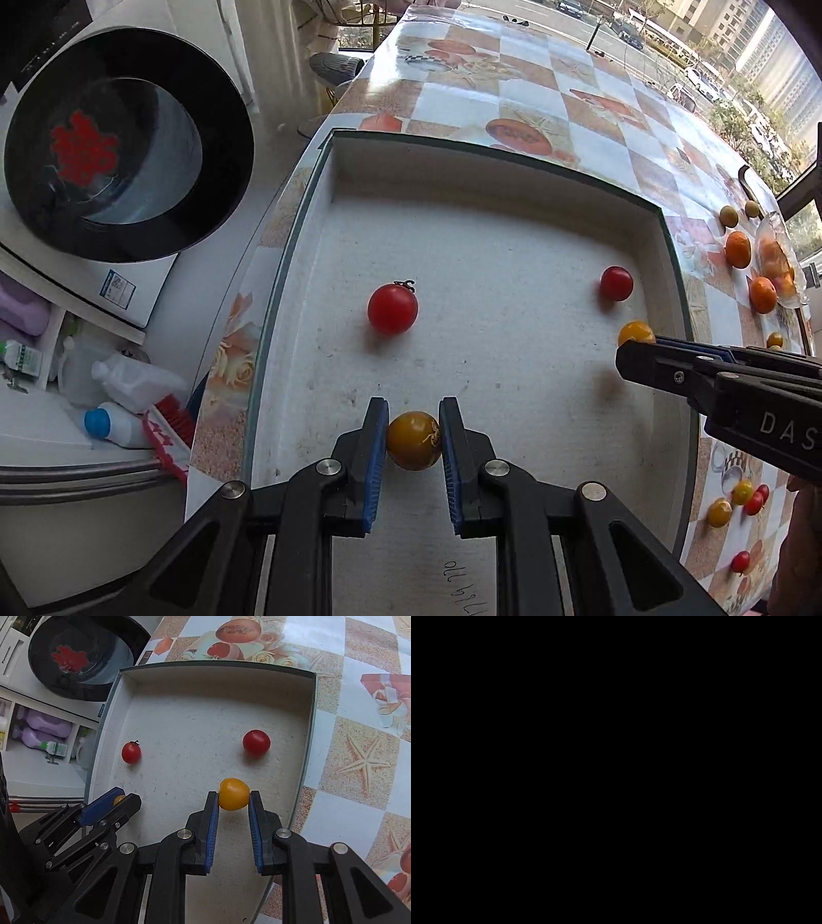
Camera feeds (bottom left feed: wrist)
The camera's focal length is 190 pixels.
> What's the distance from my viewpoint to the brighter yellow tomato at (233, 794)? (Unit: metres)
0.113 metres
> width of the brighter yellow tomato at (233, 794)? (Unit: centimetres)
1.9 centimetres
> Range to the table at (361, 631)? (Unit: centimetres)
13.8 centimetres
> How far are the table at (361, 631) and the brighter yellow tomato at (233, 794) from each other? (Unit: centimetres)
20.7 centimetres
